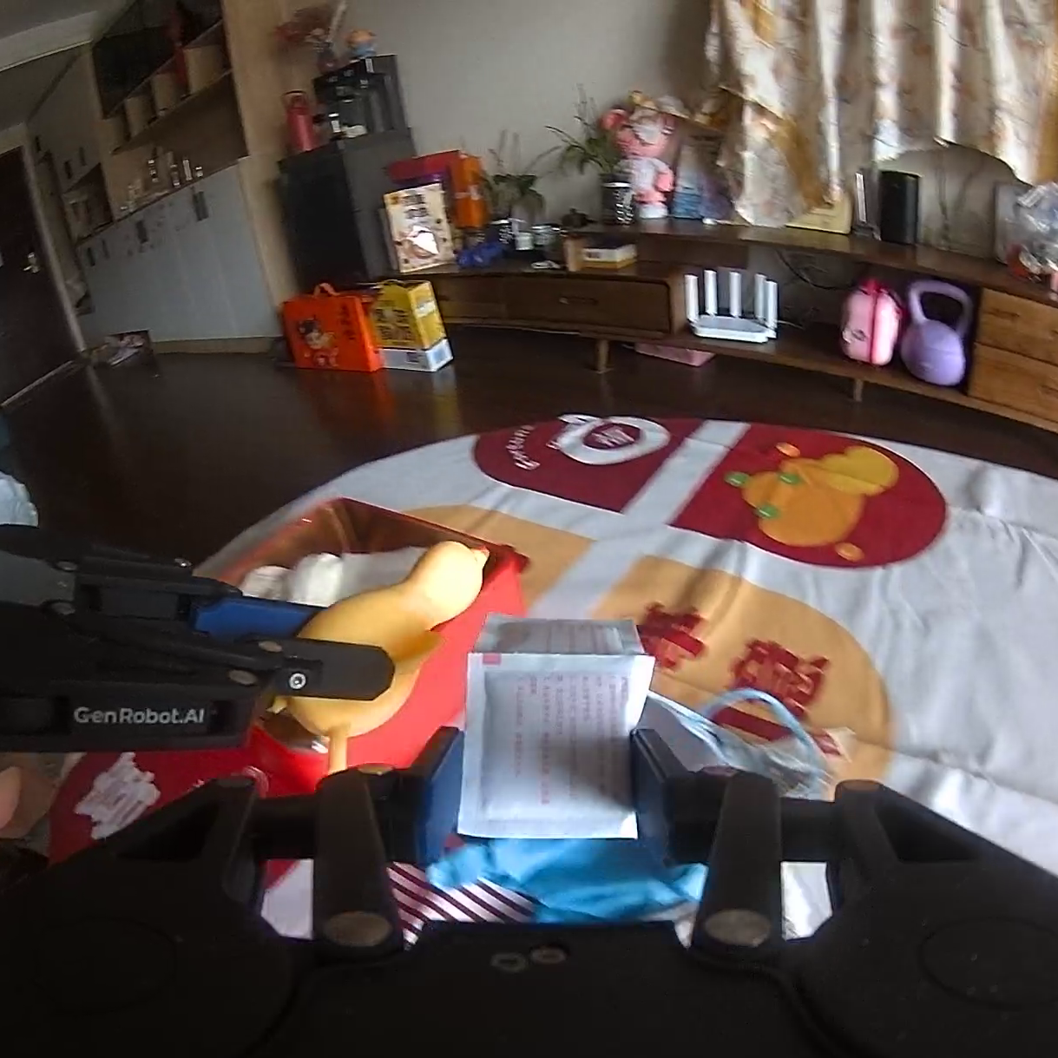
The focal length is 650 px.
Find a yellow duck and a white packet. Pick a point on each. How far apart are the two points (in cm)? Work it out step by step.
Yellow duck: at (392, 616), depth ≈ 22.8 cm
White packet: at (552, 719), depth ≈ 14.3 cm
Offset across the image ≈ 6.0 cm
Depth offset = 22.8 - 14.3 = 8.5 cm
Distance = √(offset across the image² + depth offset²) = √(6.0² + 8.5²) = 10.4 cm
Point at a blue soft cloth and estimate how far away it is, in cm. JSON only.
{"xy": [581, 879], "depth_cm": 27.6}
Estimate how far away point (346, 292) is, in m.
2.189
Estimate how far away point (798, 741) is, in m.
0.313
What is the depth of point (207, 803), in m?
0.079
